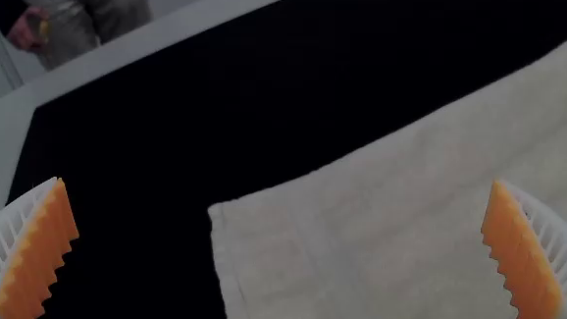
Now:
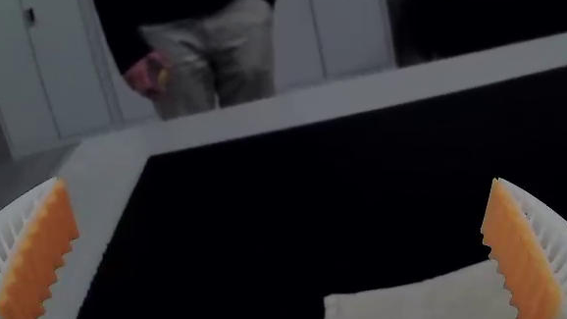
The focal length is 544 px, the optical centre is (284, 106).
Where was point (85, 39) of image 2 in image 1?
out of view
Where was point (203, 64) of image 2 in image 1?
[79, 9]
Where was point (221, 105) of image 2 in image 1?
[102, 43]
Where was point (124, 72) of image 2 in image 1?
[6, 33]
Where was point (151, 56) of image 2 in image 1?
[29, 12]
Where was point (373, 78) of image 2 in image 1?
out of view
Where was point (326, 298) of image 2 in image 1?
[210, 209]
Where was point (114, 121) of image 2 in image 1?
[15, 88]
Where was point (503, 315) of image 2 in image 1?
[402, 196]
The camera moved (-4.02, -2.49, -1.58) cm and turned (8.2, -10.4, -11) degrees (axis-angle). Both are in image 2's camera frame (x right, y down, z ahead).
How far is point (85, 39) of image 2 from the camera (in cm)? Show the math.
Same point in image 1: out of view, so can't triangulate
Depth by eye ≈ 355.7 cm
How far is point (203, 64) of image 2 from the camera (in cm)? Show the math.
Same point in image 1: (79, 9)
Lens distortion: too large to triangulate
Depth by eye ≈ 142.5 cm
